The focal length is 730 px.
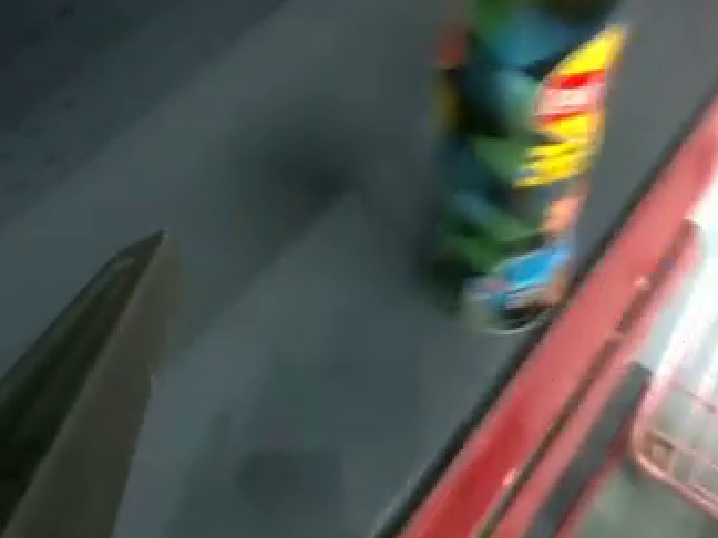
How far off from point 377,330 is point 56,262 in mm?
187

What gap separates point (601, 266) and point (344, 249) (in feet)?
0.446

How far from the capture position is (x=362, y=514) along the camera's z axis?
12.21 inches

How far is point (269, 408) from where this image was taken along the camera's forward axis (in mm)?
345

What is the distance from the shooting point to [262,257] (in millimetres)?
397

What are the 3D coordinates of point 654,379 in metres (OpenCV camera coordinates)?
(0.492, 0.186, 1.162)

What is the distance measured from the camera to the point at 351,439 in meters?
0.330

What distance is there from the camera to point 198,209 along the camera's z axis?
422 millimetres

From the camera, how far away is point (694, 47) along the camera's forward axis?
1.484 ft

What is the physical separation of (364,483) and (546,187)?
0.500ft

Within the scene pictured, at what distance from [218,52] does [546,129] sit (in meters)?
0.315

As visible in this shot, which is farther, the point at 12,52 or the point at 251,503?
the point at 12,52

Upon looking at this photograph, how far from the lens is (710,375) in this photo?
3.970ft

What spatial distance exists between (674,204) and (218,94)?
0.288m

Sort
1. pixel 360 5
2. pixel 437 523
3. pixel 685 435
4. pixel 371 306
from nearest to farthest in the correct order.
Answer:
pixel 437 523 → pixel 371 306 → pixel 360 5 → pixel 685 435

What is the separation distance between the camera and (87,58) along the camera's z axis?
42.3cm

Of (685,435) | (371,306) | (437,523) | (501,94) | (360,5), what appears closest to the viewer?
(501,94)

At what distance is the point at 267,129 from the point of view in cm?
45.2

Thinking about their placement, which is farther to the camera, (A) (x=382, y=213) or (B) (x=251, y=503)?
(A) (x=382, y=213)

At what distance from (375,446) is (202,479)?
0.080 metres

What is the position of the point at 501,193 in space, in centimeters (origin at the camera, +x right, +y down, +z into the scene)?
(5.3, -2.7, 26.7)

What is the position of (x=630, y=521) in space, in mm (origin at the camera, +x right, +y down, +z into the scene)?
(442, 412, 1131)

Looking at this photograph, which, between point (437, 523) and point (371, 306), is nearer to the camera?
point (437, 523)
